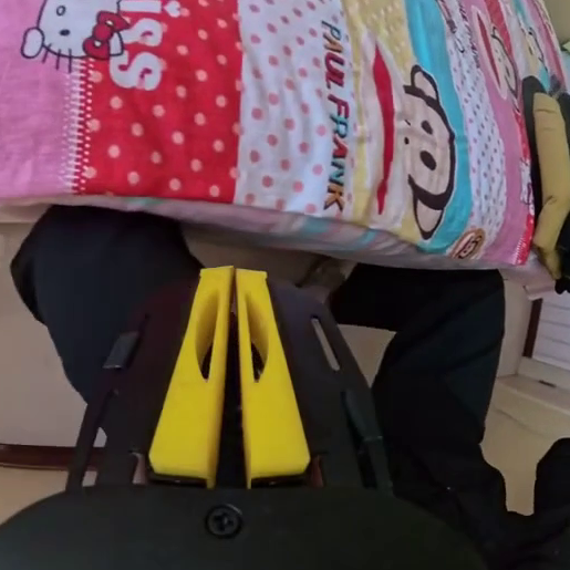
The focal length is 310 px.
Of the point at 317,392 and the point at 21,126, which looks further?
the point at 21,126

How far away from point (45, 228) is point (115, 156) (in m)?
0.09

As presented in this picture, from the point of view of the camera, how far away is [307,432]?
2.77 inches

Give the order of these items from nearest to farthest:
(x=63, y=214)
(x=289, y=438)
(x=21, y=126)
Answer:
(x=289, y=438), (x=21, y=126), (x=63, y=214)

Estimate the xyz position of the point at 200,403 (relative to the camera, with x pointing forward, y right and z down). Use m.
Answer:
(0.072, -0.020, 0.029)

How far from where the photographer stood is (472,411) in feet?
1.49

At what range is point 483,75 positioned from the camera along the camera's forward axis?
38.1 centimetres

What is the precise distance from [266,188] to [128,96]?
117 millimetres

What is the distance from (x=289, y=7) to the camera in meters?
0.21

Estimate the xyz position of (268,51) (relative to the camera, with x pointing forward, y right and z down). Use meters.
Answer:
(0.204, -0.007, -0.181)

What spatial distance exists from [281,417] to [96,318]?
19.1 cm

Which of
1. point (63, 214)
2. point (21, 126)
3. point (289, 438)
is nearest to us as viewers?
point (289, 438)

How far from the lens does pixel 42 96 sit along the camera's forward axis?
0.445ft

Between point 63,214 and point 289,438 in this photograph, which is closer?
point 289,438

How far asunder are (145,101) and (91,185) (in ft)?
0.22

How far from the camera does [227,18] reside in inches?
7.20

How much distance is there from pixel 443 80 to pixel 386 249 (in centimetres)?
23.6

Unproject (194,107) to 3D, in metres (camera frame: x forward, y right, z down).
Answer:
(0.186, -0.058, -0.120)

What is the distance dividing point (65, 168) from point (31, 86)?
0.06m

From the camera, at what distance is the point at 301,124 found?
0.23 metres

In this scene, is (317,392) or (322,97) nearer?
(317,392)

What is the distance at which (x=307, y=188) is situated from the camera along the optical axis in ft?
0.79

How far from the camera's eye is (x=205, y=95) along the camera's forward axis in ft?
0.62
